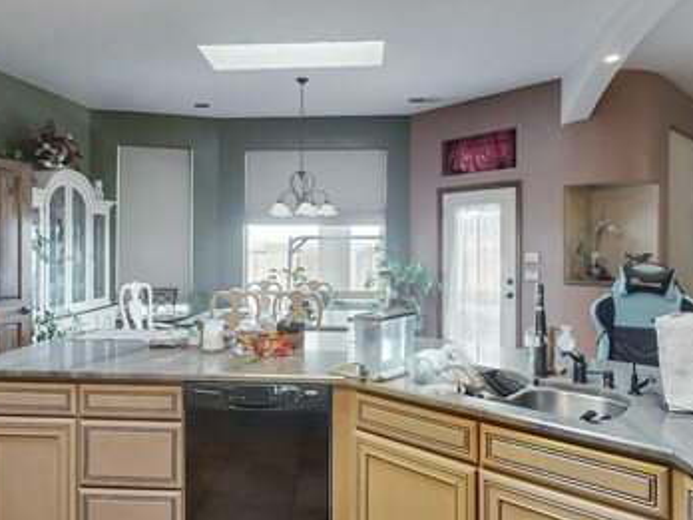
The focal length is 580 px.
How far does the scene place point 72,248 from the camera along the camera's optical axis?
4.81m

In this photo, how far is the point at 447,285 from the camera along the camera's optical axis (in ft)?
20.2

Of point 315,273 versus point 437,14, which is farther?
point 315,273

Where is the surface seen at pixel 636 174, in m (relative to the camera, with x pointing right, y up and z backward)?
(2.35, 0.71, -5.00)

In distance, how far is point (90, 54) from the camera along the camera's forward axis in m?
4.21

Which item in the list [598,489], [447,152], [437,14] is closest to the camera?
[598,489]

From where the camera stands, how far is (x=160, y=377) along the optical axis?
2.29 metres

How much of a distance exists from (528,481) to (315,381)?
0.83m

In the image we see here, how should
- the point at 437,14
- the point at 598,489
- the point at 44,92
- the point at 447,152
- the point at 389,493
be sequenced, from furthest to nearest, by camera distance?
the point at 447,152 → the point at 44,92 → the point at 437,14 → the point at 389,493 → the point at 598,489

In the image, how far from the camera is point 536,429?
1.79 metres

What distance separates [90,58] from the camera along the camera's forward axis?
431cm

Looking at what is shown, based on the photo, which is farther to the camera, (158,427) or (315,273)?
(315,273)

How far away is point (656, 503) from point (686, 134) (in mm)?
5061

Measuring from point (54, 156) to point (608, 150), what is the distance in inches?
181

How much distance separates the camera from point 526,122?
17.9 ft

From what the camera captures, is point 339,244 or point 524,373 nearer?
point 524,373

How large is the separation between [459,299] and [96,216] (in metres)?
3.68

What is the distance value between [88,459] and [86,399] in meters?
0.24

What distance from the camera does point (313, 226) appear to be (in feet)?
21.6

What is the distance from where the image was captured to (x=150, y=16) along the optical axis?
3.53 metres

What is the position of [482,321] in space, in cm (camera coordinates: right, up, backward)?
(132, -61, -592)

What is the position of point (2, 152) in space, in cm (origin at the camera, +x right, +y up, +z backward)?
(-281, 88, -447)

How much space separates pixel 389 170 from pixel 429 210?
0.65 m
